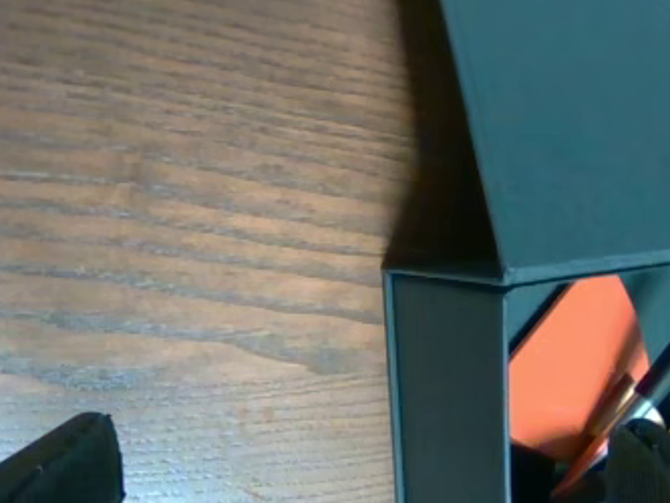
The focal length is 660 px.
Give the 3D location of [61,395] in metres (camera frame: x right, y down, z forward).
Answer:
(-0.090, 0.047, 0.221)

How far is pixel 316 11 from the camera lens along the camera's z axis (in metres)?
0.25

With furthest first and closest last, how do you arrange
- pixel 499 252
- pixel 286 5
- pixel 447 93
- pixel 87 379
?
pixel 447 93
pixel 286 5
pixel 87 379
pixel 499 252

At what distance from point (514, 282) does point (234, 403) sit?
0.11 meters

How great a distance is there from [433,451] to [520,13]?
0.17 metres

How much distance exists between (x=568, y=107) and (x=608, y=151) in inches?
0.83

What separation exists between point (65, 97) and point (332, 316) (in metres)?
0.12

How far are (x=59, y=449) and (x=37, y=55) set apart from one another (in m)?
0.17

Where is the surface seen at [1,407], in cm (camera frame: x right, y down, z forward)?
(-10.6, 4.9, 21.4)

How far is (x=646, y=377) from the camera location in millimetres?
292

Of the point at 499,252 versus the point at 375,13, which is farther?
the point at 375,13

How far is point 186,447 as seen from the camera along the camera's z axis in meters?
0.24

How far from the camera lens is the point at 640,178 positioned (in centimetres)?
22.4

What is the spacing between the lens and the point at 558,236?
0.683 ft

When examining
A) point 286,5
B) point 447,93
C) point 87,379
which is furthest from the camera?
point 447,93

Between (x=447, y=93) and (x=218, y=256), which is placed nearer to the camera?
(x=218, y=256)

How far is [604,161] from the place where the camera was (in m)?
0.22

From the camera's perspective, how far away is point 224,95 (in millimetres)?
240

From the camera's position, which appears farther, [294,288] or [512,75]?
[294,288]

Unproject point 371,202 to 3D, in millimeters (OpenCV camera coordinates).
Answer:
(15, -20, 265)

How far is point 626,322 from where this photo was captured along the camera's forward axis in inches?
11.99

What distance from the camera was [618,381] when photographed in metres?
0.30
